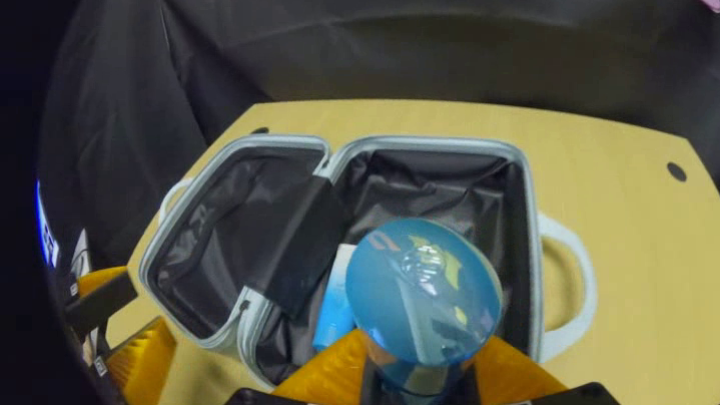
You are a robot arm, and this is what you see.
How far does the spot at (434, 259) lie from the point of view of this shot in inches?
3.2

Camera-to-spot at (533, 51) range in inches?
20.0

distance the spot at (137, 121) and the spot at (533, 51)
Give it in inches.
38.2

